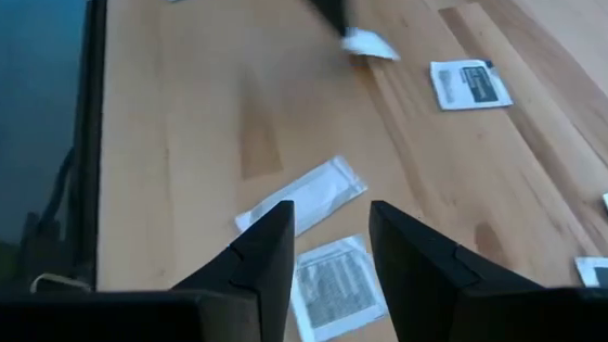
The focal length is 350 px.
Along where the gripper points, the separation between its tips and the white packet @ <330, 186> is 127 mm.
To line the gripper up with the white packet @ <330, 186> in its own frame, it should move 8 mm to the right and 52 mm down.
